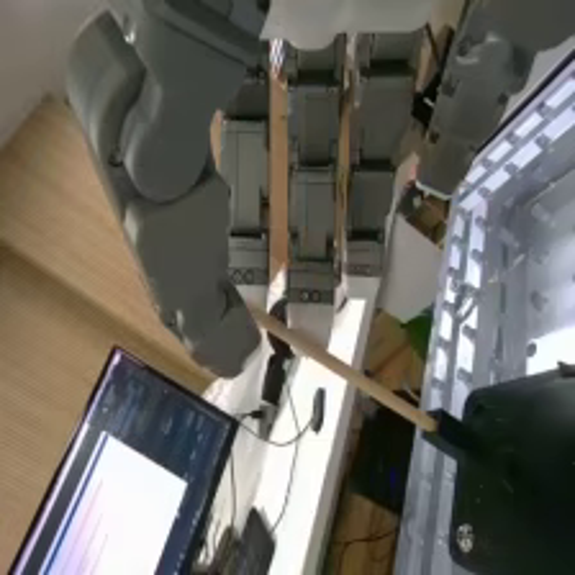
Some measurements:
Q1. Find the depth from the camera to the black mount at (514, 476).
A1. ~16.3 cm

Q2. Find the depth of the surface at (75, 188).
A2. ~246.9 cm

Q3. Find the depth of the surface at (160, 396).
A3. ~80.0 cm

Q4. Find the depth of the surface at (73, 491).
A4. ~73.3 cm

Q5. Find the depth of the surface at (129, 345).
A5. ~241.2 cm

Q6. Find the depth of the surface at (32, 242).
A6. ~230.4 cm

